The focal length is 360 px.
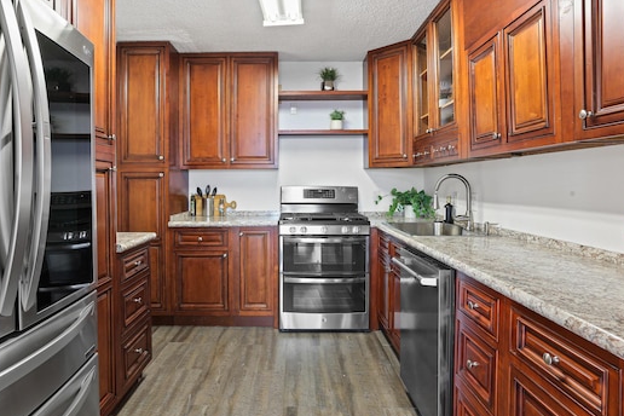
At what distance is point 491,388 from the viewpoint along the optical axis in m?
1.37

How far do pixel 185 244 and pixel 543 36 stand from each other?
285 centimetres

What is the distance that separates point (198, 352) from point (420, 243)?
185cm

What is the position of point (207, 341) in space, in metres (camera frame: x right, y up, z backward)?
(-0.86, -1.08, -2.91)

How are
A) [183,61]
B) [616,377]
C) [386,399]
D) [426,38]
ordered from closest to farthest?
[616,377]
[386,399]
[426,38]
[183,61]

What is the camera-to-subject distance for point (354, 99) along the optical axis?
3.69 m

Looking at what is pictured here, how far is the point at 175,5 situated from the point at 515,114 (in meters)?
2.25

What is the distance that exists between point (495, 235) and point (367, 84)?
1917 millimetres

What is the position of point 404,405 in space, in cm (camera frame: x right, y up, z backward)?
(52, -111, -212)

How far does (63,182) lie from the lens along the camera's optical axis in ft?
3.46

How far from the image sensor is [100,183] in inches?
66.0

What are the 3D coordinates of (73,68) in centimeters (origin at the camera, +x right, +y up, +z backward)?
(-80, 46, -111)

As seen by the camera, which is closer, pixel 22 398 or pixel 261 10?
pixel 22 398

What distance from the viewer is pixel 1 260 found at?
0.80 metres

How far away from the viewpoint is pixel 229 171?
3689 mm

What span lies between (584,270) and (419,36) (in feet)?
7.34

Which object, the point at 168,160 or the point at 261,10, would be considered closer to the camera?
the point at 261,10

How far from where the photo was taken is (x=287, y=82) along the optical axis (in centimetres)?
370

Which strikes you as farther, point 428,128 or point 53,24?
point 428,128

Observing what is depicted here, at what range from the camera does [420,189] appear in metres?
3.80

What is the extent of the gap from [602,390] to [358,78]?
3368 mm

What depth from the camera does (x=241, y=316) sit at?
321 centimetres

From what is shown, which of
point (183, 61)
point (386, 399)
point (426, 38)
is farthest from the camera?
point (183, 61)
